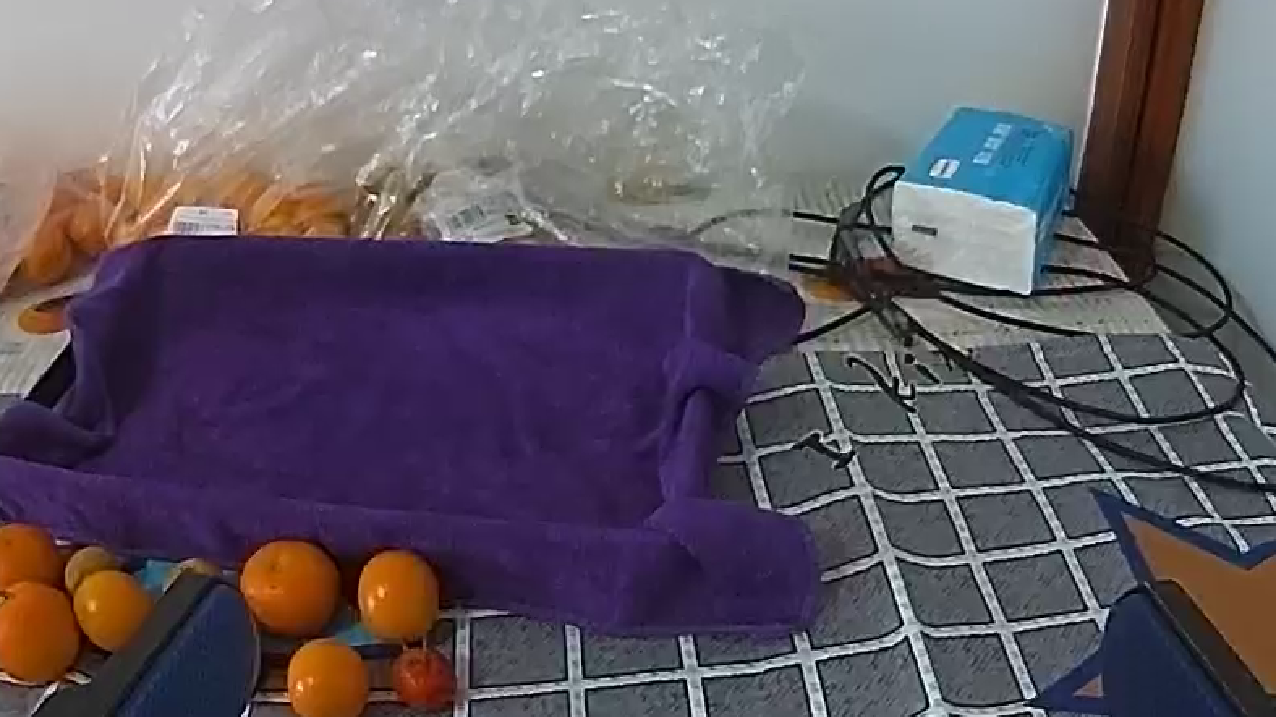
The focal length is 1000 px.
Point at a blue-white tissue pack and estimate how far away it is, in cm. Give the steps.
Position in the image: (978, 207)
Edges: (904, 172), (1057, 218)
Size in pixels = sqrt((1057 - 904)^2 + (218 - 172)^2) = 160 px
True size ≈ 9.4 cm
Depth = focal length * true size / size in pixels = 1000 * 9.4 / 160 = 58.8 cm
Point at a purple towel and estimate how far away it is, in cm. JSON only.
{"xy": [518, 420], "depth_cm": 46.2}
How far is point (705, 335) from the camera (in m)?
0.48
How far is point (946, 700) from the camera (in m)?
0.33
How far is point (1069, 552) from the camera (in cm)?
39.1
